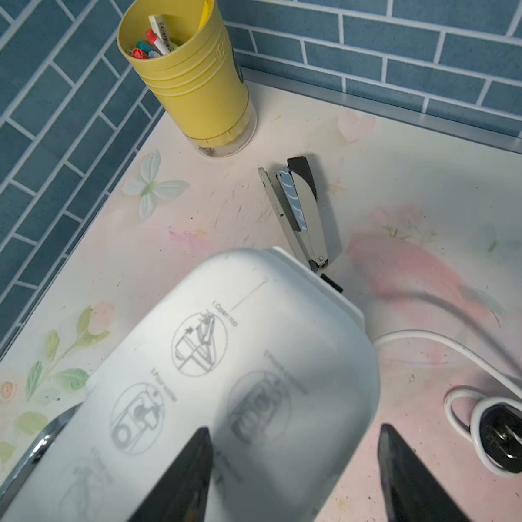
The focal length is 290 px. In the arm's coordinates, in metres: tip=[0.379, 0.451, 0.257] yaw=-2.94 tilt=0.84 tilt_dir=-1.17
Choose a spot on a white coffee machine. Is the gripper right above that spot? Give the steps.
White coffee machine: at (229, 362)
Going straight down, the gripper lands at: (291, 437)
Error right in the image: about -0.023 m
Error up in the image: about 0.022 m
Image right, in the arm's axes = (cos(yaw), sin(yaw)) = (cos(-2.94), sin(-2.94)) = (-0.980, -0.200)
Image up, in the arm's axes = (-sin(yaw), cos(yaw)) = (0.200, -0.980)
Move = error right * image right + error up * image up = -0.023 * (-0.980, -0.200) + 0.022 * (0.200, -0.980) = (0.027, -0.017) m
Goal = tip + move = (0.379, 0.451) + (0.027, -0.017) = (0.406, 0.434) m
Length of the move = sqrt(0.027^2 + (-0.017)^2) = 0.032 m
Lined up (within 0.02 m)? 0.032 >= 0.02, so no
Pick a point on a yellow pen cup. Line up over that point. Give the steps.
Yellow pen cup: at (192, 77)
Going straight down, the gripper lands at: (291, 437)
Error right in the image: about -0.135 m
Error up in the image: about 0.315 m
Image right, in the arm's axes = (cos(yaw), sin(yaw)) = (cos(-2.94), sin(-2.94)) = (-0.980, -0.200)
Image up, in the arm's axes = (-sin(yaw), cos(yaw)) = (0.200, -0.980)
Move = error right * image right + error up * image up = -0.135 * (-0.980, -0.200) + 0.315 * (0.200, -0.980) = (0.195, -0.282) m
Goal = tip + move = (0.379, 0.451) + (0.195, -0.282) = (0.574, 0.169) m
Length of the move = sqrt(0.195^2 + (-0.282)^2) = 0.343 m
Lined up to begin with (within 0.02 m)? 0.343 >= 0.02, so no
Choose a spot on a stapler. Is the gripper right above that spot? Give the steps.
Stapler: at (296, 212)
Going straight down, the gripper lands at: (291, 437)
Error right in the image: about -0.039 m
Error up in the image: about 0.209 m
Image right, in the arm's axes = (cos(yaw), sin(yaw)) = (cos(-2.94), sin(-2.94)) = (-0.980, -0.200)
Image up, in the arm's axes = (-sin(yaw), cos(yaw)) = (0.200, -0.980)
Move = error right * image right + error up * image up = -0.039 * (-0.980, -0.200) + 0.209 * (0.200, -0.980) = (0.080, -0.197) m
Goal = tip + move = (0.379, 0.451) + (0.080, -0.197) = (0.459, 0.254) m
Length of the move = sqrt(0.080^2 + (-0.197)^2) = 0.213 m
Lined up (within 0.02 m)? 0.213 >= 0.02, so no
